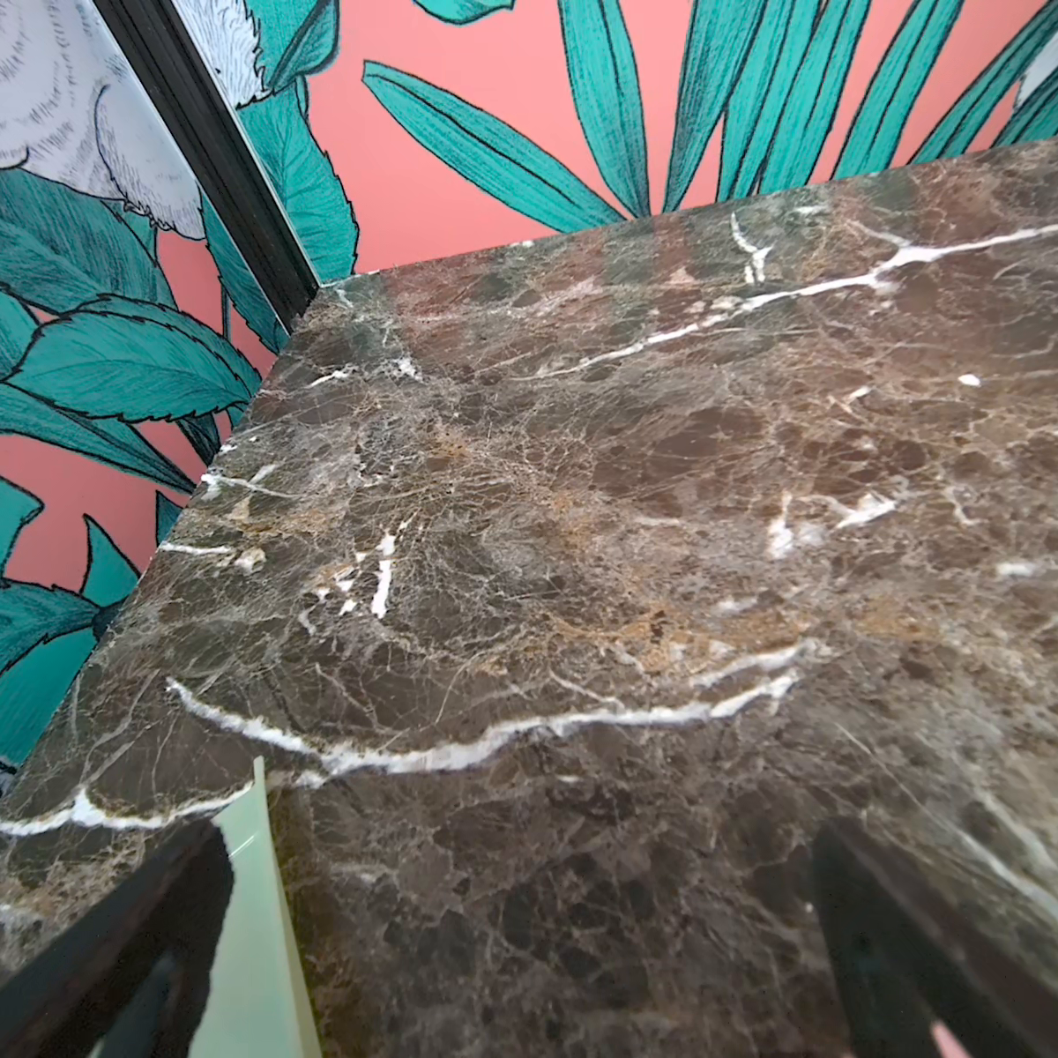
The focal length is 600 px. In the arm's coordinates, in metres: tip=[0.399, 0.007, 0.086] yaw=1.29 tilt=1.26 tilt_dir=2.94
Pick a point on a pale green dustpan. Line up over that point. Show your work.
Pale green dustpan: at (256, 935)
Spot straight below the gripper: (585, 956)
Gap right in the image: about -0.092 m
Gap up in the image: about 0.010 m
Image right, in the arm's axes = (cos(yaw), sin(yaw)) = (cos(1.29), sin(1.29)) = (0.277, 0.961)
Image up, in the arm's axes = (-sin(yaw), cos(yaw)) = (-0.961, 0.277)
Move = gap right * image right + gap up * image up = -0.092 * (0.277, 0.961) + 0.010 * (-0.961, 0.277) = (-0.035, -0.086) m
Goal = tip + move = (0.399, 0.007) + (-0.035, -0.086) = (0.364, -0.079) m
Distance to move = sqrt((-0.035)^2 + (-0.086)^2) = 0.093 m
Lined up before the move (within 0.02 m)? 0.093 >= 0.02, so no
